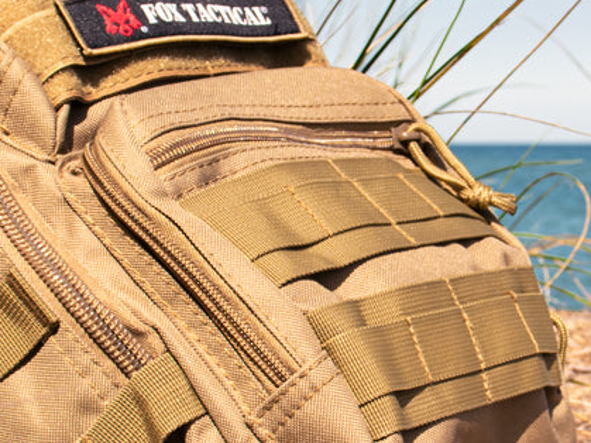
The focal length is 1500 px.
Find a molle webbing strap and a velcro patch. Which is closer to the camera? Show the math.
Molle webbing strap: pixel (333, 212), depth ≈ 57.0 cm
Velcro patch: pixel (179, 17), depth ≈ 63.8 cm
Comparison: 57.0 < 63.8
Answer: molle webbing strap
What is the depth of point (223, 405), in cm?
53.3
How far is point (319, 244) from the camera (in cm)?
55.7
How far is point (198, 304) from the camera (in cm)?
54.5
